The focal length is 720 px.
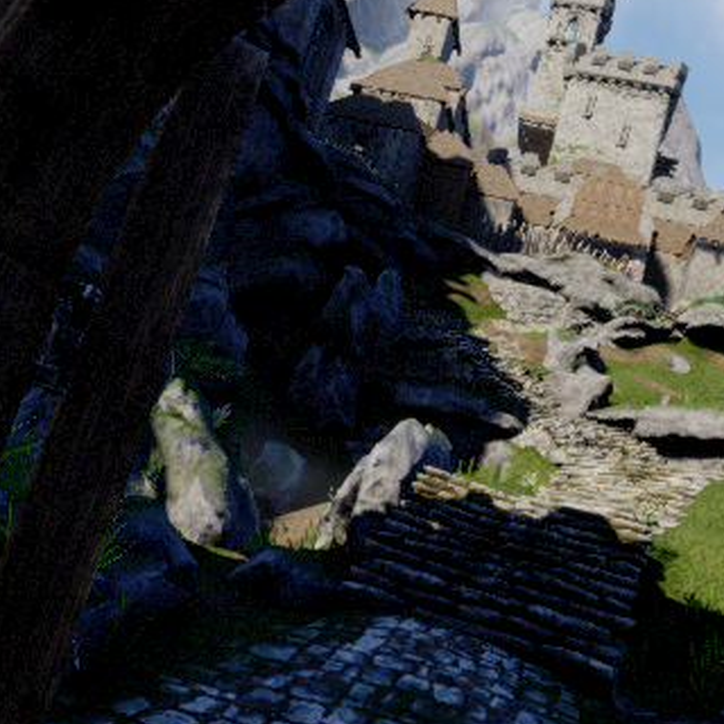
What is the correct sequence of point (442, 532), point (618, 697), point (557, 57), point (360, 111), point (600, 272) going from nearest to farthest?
point (618, 697), point (442, 532), point (600, 272), point (360, 111), point (557, 57)

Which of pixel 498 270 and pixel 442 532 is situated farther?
pixel 498 270

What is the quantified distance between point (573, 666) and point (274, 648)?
3699 millimetres

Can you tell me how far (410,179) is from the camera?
45326mm

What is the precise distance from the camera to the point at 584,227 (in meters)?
45.9

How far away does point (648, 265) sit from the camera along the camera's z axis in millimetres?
47984

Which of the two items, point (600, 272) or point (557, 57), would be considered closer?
point (600, 272)

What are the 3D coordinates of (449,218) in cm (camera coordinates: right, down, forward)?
(560, -877, 4522)

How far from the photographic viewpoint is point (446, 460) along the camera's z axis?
1426 cm

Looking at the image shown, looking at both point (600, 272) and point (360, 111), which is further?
point (360, 111)

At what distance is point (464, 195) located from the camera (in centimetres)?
4681

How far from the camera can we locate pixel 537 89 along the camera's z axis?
246 ft

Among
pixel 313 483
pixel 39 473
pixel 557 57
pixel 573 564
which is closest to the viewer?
pixel 39 473

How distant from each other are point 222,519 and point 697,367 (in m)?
22.2

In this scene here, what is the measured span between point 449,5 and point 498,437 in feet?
162

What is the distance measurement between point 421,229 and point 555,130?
4235 cm

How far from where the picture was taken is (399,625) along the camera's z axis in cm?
808

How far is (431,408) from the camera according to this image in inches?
884

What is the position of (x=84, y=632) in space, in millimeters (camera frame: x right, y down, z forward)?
(-1764, 1763, 4825)

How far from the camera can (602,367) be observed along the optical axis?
27.4 m

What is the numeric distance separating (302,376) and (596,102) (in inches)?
2244

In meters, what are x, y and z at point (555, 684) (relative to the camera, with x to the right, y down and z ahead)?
(2.09, 3.48, 7.37)

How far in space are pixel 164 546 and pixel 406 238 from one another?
29.2m
